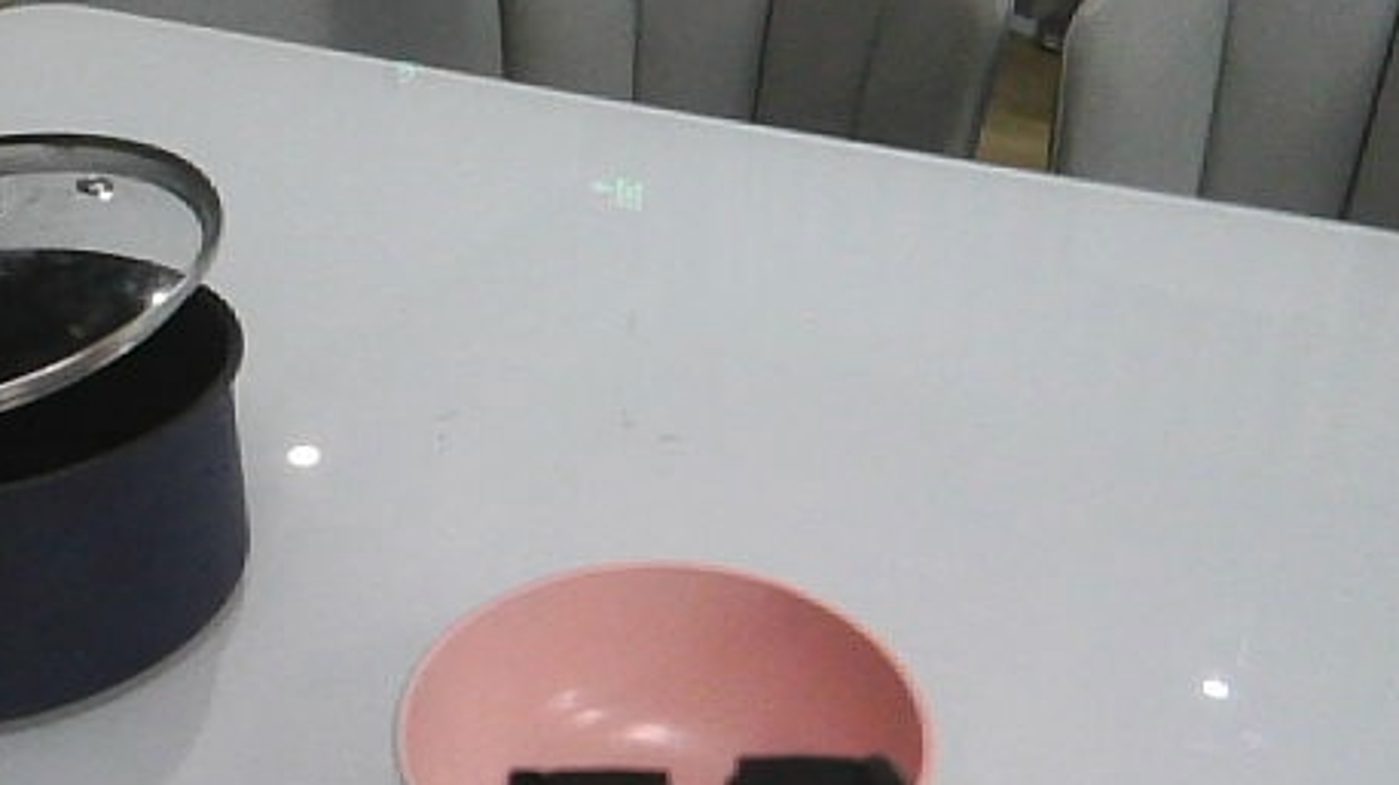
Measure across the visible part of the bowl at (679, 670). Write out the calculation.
True span: about 13.4 cm
Edge pixels: (397, 726), (922, 706)
Span in the image = sqrt((922 - 397)^2 + (726 - 706)^2) = 525 px
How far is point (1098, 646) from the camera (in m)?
0.507
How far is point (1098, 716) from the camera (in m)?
0.475
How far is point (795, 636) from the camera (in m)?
0.439
